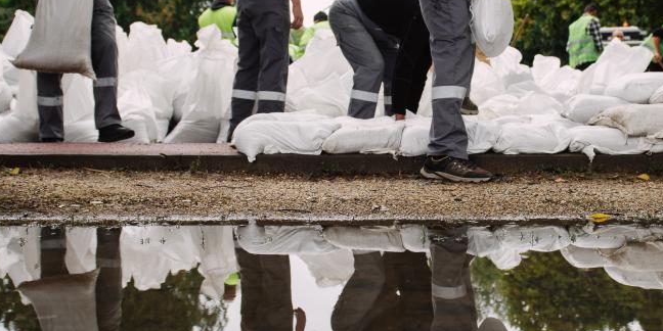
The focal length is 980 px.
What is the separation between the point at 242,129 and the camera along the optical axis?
585 centimetres

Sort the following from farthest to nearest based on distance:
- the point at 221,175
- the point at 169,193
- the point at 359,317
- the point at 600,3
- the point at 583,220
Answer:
the point at 600,3 > the point at 221,175 > the point at 169,193 > the point at 583,220 > the point at 359,317

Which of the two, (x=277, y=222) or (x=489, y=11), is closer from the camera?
(x=277, y=222)

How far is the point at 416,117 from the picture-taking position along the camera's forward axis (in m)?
5.95

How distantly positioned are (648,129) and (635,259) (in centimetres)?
269

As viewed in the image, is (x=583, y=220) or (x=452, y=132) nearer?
(x=583, y=220)

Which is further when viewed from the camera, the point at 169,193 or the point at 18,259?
the point at 169,193

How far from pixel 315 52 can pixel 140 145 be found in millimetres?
2404

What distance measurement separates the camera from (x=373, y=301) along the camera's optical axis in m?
2.76

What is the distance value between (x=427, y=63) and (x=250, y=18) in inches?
54.7

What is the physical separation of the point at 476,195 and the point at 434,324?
2.25m

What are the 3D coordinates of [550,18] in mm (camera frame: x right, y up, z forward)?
(7996, 5357, 35438)

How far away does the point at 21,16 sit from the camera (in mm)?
8668

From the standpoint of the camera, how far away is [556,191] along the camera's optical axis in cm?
481

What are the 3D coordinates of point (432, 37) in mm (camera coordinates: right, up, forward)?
(539, 686, 5240)

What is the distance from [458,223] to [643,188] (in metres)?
1.49

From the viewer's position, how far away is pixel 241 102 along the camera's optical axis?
707cm

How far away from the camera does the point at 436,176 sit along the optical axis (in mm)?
5287

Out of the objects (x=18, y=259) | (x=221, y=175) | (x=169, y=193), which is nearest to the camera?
(x=18, y=259)

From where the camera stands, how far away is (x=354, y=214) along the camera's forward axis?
4245 mm

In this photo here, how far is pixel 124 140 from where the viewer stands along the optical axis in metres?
7.16

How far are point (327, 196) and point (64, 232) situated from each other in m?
1.29

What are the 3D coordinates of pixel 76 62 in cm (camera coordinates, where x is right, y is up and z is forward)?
(-168, 68, 669)
